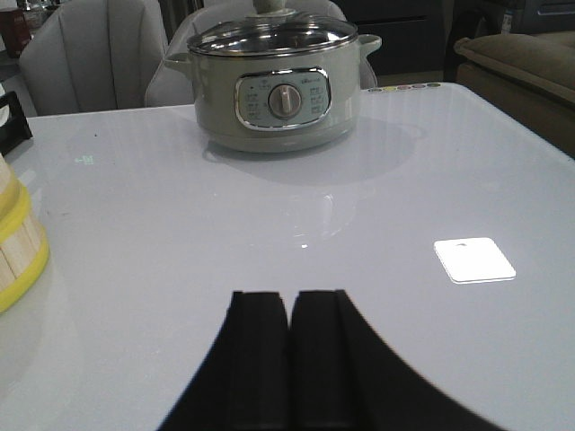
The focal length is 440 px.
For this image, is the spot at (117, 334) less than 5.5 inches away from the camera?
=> nope
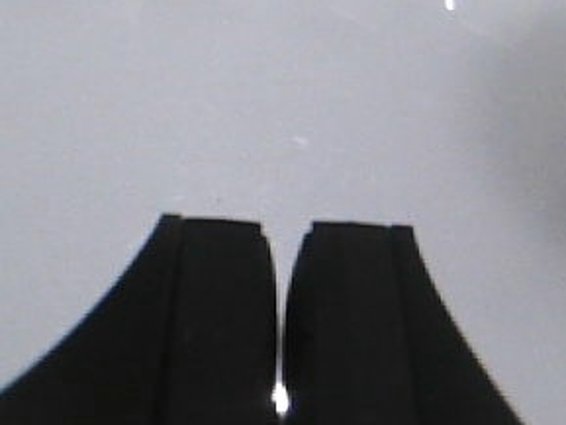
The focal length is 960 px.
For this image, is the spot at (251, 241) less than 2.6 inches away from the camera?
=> nope
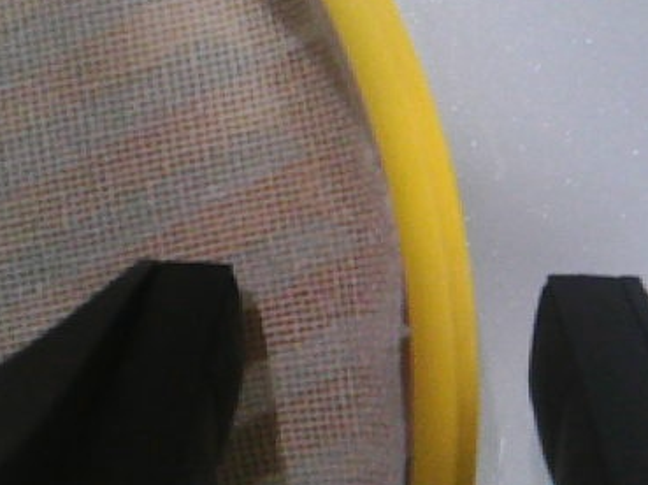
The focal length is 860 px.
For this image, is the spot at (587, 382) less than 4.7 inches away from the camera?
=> yep
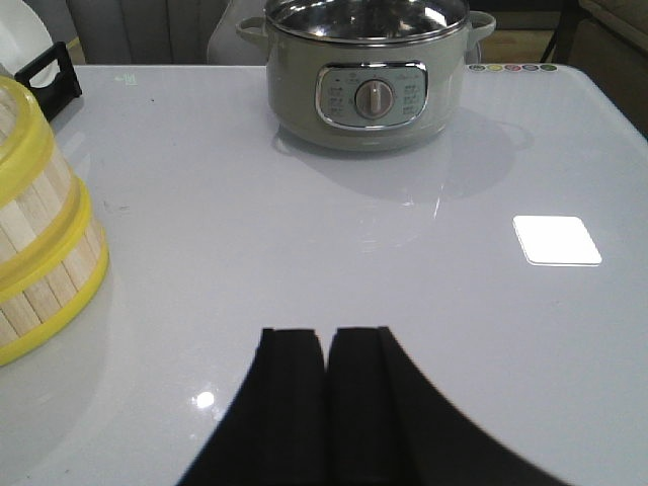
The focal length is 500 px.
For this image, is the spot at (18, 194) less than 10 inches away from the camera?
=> nope
